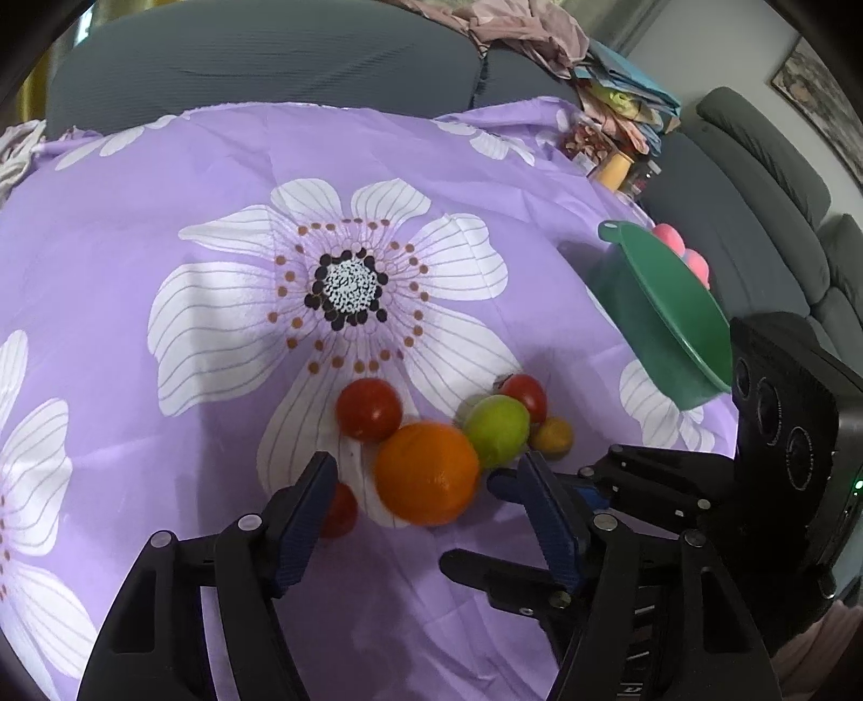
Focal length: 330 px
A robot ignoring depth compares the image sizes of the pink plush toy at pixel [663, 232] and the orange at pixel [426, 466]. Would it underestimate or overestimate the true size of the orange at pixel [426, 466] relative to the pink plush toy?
overestimate
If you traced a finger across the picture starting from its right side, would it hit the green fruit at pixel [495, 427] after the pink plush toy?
yes
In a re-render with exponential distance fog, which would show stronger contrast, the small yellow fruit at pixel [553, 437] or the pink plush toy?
the small yellow fruit
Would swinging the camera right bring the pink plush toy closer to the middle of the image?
yes
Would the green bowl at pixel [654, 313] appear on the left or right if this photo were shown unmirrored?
right
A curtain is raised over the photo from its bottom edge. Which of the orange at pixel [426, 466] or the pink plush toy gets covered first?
the orange
